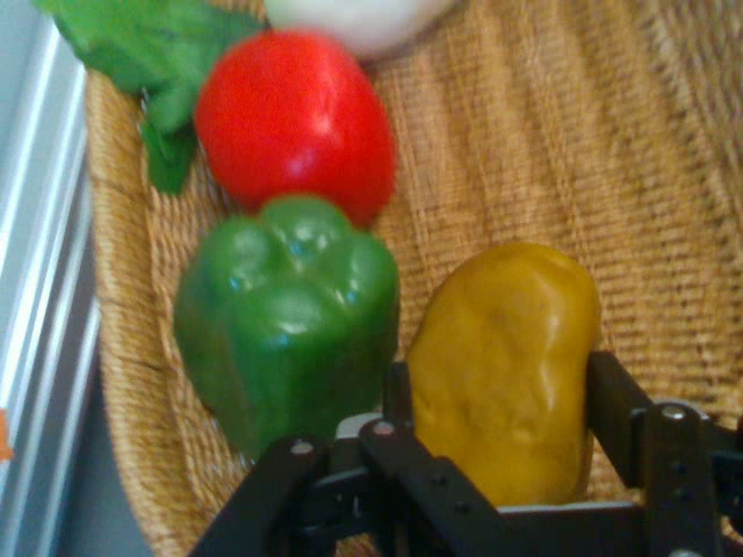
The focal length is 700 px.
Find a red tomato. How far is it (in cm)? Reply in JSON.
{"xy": [296, 122], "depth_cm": 24.4}
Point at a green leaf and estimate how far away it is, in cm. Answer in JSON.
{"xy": [151, 58], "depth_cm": 27.8}
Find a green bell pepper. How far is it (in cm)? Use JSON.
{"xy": [290, 337], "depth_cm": 19.9}
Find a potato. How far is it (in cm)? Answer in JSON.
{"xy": [505, 360], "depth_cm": 17.4}
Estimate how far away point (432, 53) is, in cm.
30.4
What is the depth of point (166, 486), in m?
0.228
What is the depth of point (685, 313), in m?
0.248
